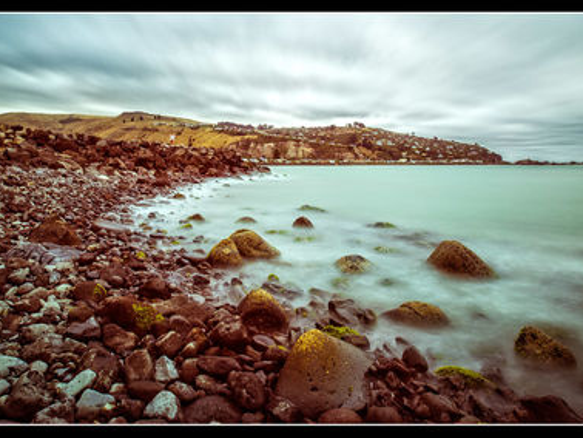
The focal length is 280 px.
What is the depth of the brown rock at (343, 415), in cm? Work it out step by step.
Opposite edges: (318, 419), (361, 418)
Real size ≈ 26.7 cm
Size in the image = √((361 − 318)² + (419 − 418)²) = 43 px
Distance from the camera = focal length × real size / size in the image = 280 × 26.7 / 43 = 173.9 cm
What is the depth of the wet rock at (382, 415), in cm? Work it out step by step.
Opposite edges: (365, 416), (402, 417)
Real size ≈ 22.9 cm
Size in the image = √((402 − 365)² + (417 − 416)²) = 37 px
Distance from the camera = focal length × real size / size in the image = 280 × 22.9 / 37 = 173.3 cm
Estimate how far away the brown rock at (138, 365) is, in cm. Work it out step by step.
Opposite edges: (138, 349), (138, 381)
Real size ≈ 21.5 cm
Size in the image = 381 − 349 = 32 px
Distance from the camera = focal length × real size / size in the image = 280 × 21.5 / 32 = 188.1 cm
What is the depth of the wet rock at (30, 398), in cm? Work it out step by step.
Opposite edges: (3, 413), (44, 377)
Real size ≈ 29.6 cm
Size in the image = √((44 − 3)² + (413 − 377)²) = 55 px
Distance from the camera = focal length × real size / size in the image = 280 × 29.6 / 55 = 150.7 cm
